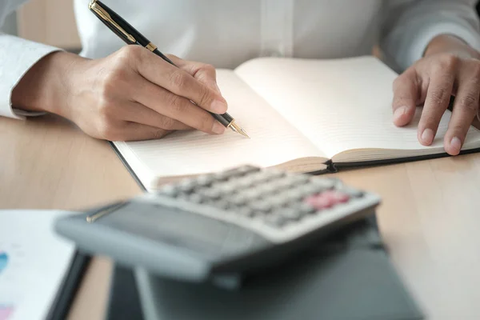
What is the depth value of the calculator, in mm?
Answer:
About 538 mm
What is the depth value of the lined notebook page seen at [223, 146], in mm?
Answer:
About 737 mm
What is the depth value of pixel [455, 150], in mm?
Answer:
About 751 mm
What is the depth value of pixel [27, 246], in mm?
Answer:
About 587 mm
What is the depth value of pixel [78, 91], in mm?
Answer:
About 769 mm
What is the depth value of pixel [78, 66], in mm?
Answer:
About 785 mm
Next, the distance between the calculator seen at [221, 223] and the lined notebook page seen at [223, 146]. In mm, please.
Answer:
About 204 mm
